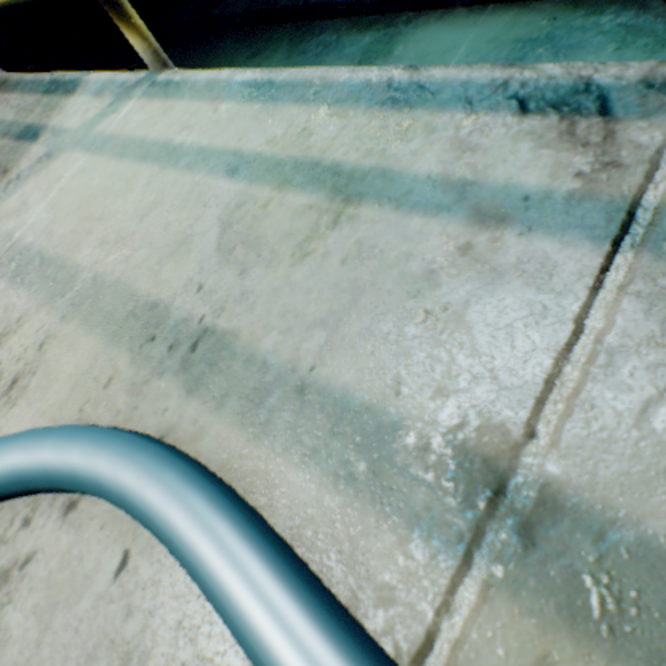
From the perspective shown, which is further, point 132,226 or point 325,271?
point 132,226

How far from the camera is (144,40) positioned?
4.22ft

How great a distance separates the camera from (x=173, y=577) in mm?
604

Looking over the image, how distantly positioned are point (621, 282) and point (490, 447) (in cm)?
23

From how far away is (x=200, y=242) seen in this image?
0.91 m

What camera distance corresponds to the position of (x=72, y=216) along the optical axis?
115 cm

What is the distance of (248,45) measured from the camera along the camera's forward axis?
3.48 metres

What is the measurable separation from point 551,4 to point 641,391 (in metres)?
2.58

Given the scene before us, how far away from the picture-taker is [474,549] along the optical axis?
49cm

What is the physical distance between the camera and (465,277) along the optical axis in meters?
0.65

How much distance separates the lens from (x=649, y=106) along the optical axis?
66cm

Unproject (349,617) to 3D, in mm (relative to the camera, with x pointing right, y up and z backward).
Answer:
(14, -258, -474)

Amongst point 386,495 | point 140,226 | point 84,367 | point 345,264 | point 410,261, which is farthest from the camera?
point 140,226

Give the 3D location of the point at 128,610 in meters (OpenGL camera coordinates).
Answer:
(-0.24, -0.33, -0.61)

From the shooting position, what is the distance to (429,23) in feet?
8.94

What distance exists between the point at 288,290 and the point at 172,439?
10.6 inches

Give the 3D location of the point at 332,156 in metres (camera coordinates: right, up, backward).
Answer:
(0.00, 0.31, -0.88)

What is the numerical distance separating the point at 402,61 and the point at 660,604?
2763 mm

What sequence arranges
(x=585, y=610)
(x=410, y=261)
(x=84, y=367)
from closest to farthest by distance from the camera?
(x=585, y=610)
(x=410, y=261)
(x=84, y=367)

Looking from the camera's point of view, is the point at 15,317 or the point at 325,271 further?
the point at 15,317

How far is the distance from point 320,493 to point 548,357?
290 mm

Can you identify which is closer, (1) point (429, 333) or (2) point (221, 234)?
(1) point (429, 333)

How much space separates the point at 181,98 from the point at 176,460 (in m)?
0.98
